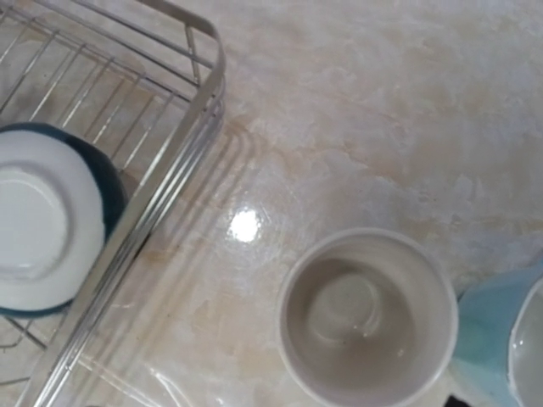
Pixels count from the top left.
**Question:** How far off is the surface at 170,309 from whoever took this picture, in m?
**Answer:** Around 0.285 meters

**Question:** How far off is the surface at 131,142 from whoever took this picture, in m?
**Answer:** Around 0.310 meters

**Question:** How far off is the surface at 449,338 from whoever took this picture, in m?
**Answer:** Around 0.177 meters

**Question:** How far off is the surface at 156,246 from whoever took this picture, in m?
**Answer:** Around 0.294 meters

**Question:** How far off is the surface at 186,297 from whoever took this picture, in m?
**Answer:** Around 0.286 meters

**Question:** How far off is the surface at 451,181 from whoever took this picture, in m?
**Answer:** Around 0.290 meters

